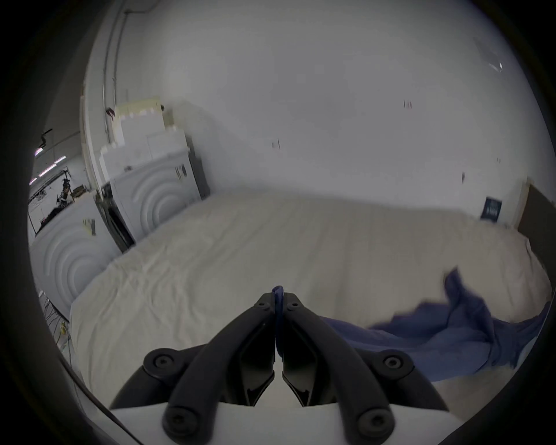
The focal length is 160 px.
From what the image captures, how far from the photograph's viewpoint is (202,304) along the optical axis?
0.317 m

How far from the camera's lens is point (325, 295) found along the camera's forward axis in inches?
12.22

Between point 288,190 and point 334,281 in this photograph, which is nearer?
point 334,281

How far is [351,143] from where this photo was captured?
24.79 inches

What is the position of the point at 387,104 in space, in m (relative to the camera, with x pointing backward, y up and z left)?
(-0.461, 0.493, -0.449)

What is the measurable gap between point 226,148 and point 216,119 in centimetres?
20.1

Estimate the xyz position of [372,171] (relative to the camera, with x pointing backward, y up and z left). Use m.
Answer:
(-0.649, 0.234, -0.428)

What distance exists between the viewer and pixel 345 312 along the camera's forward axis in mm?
267

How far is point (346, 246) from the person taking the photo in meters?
0.433

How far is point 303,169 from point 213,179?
0.686 m

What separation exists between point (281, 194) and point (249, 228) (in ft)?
1.045

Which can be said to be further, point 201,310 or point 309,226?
point 309,226

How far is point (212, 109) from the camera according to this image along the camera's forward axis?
81.4cm

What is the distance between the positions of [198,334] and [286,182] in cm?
79.5

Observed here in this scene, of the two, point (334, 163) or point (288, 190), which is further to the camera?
point (288, 190)

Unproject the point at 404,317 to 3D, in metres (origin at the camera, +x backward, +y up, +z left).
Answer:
(-0.220, -0.182, -0.243)

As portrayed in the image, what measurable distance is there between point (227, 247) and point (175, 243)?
0.241 m

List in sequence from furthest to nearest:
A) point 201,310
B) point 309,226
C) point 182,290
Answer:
1. point 309,226
2. point 182,290
3. point 201,310

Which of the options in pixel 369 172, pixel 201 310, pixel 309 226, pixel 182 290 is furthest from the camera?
pixel 369 172

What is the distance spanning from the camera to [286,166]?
0.830 metres

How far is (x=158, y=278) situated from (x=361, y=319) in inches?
21.03

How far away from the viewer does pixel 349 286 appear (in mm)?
318

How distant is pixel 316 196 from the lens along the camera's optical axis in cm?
77.0
